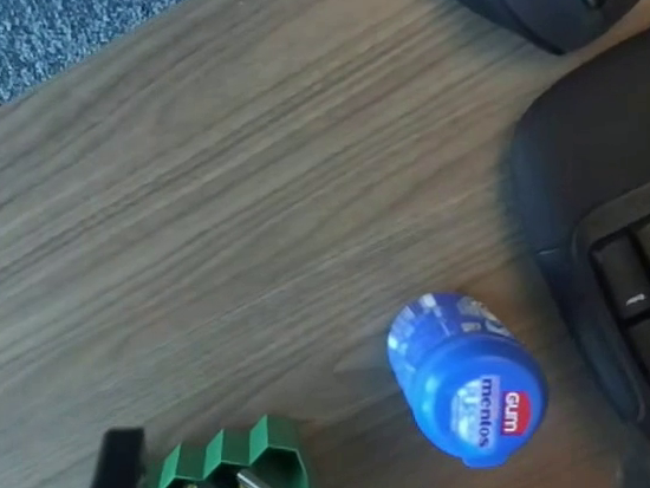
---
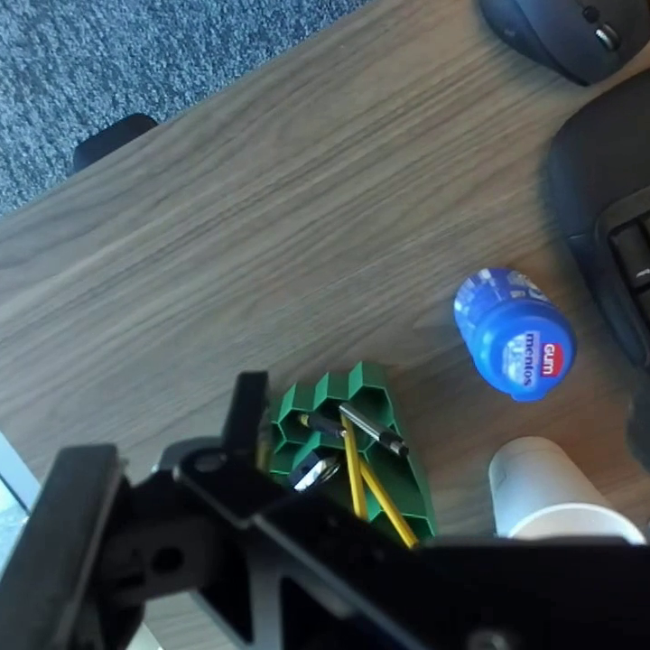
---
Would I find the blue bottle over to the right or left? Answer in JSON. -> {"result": "right"}
